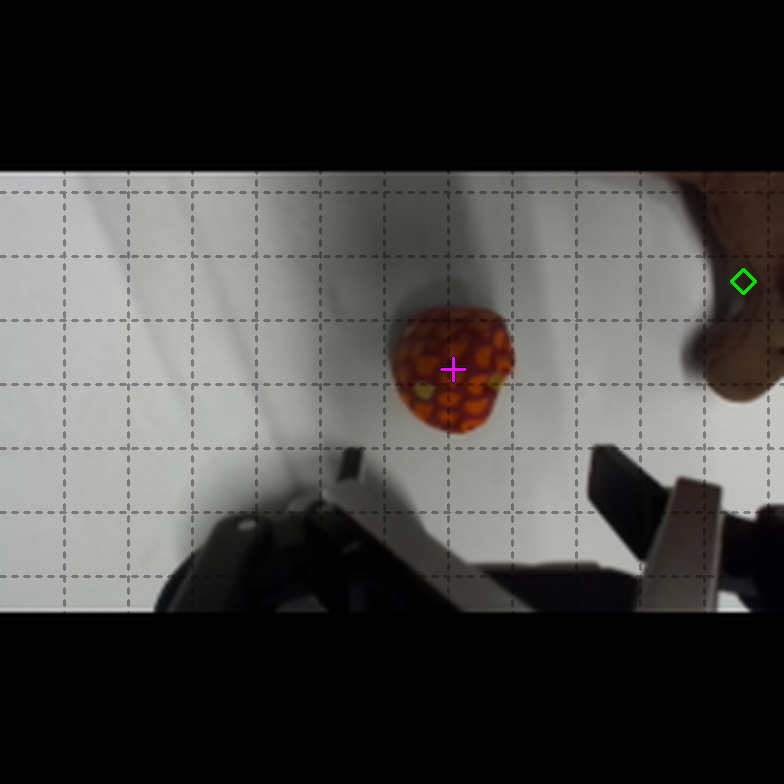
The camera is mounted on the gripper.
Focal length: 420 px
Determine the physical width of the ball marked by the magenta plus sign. The ball marked by the magenta plus sign: about 6.1 centimetres.
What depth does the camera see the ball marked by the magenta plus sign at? It's 21.7 centimetres away.
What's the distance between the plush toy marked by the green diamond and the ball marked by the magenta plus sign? Roughly 17.0 centimetres in a straight line.
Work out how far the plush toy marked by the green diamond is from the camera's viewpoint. The plush toy marked by the green diamond sits about 23.3 centimetres away.
